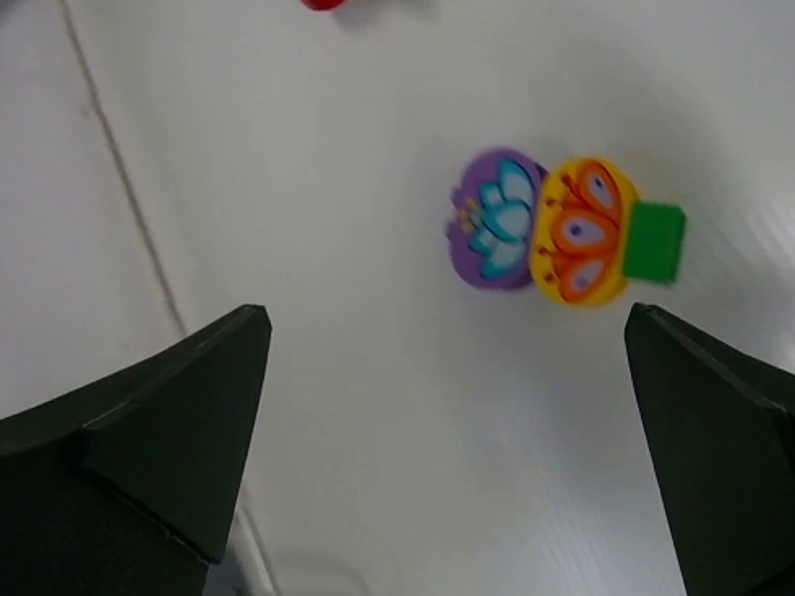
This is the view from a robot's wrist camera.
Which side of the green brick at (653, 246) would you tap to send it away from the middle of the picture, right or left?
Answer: Left
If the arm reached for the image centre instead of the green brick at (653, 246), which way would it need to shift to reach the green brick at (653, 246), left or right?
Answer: Right
